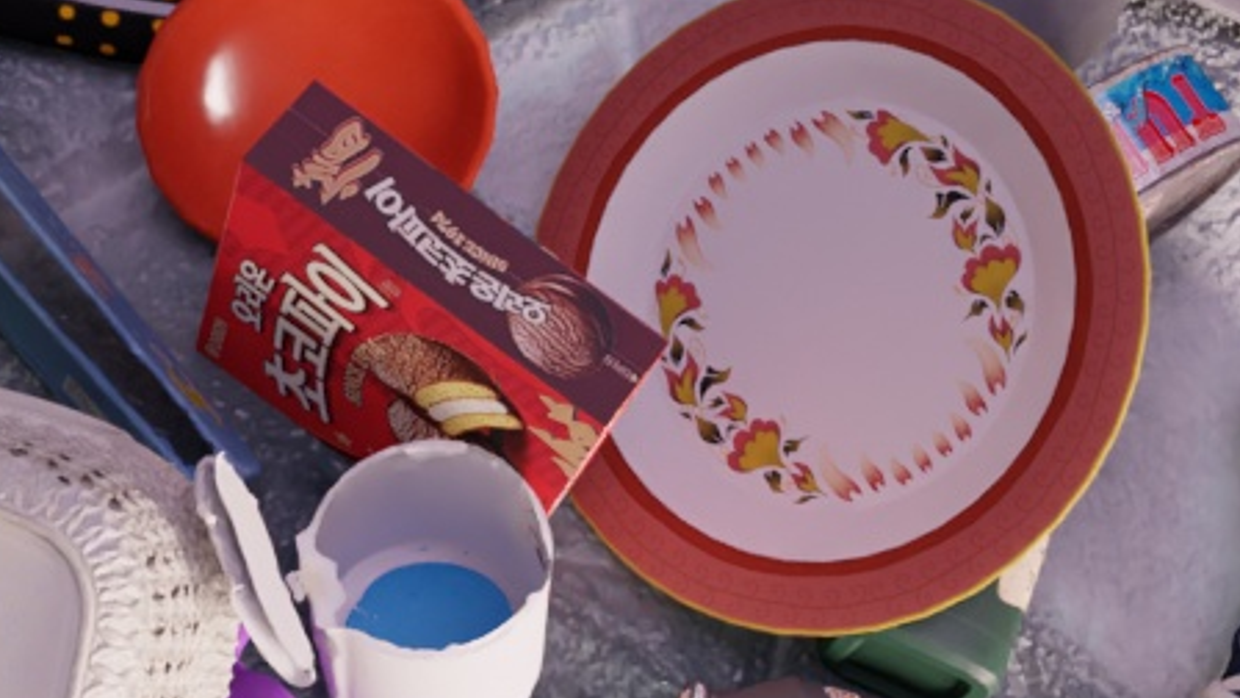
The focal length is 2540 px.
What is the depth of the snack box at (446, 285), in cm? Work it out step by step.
Endpoints: (237, 172), (603, 443)
Real size: about 14.7 cm
Apparent size = sqrt((603 - 237)^2 + (443 - 172)^2) = 455 px
Depth = focal length * real size / apparent size = 2540 * 14.7 / 455 = 82.1 cm
